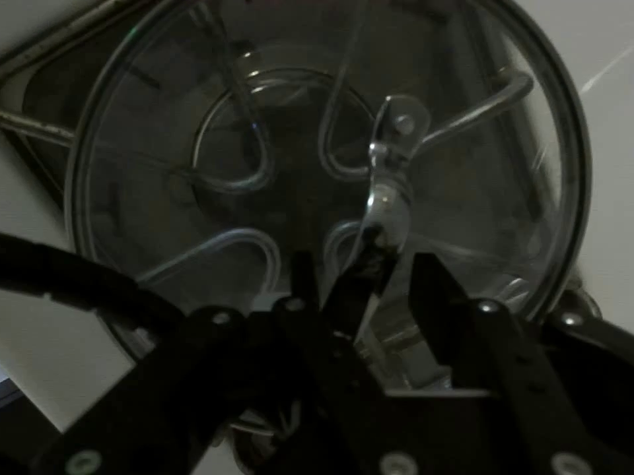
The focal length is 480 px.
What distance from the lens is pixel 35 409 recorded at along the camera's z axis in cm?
45.3

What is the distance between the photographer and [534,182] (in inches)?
9.95

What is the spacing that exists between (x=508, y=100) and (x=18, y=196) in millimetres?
220

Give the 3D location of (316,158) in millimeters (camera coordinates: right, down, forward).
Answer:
(-1, -33, 202)

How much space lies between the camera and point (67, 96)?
0.692 feet

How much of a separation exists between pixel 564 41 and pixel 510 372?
7.45 inches

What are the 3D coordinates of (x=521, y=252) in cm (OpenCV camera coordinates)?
(10.8, 0.8, 26.9)

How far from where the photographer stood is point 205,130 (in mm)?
219

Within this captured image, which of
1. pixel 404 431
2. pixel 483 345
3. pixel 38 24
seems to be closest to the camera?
pixel 404 431

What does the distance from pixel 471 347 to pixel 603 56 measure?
0.18 m

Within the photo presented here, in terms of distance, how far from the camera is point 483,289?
0.854 feet

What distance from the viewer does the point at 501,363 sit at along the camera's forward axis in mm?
100

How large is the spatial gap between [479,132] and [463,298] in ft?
0.42

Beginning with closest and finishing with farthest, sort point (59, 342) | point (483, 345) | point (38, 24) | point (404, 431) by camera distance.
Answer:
point (404, 431), point (483, 345), point (38, 24), point (59, 342)

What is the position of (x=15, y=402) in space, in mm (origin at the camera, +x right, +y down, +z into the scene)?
(-293, 161, 449)

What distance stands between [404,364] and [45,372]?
19.4 cm

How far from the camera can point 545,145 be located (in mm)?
245

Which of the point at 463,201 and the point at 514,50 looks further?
the point at 463,201

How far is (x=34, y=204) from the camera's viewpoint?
8.67 inches

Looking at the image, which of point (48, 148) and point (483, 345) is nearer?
point (483, 345)

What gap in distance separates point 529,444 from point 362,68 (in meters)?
0.19

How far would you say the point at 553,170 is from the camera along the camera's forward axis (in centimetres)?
25.0
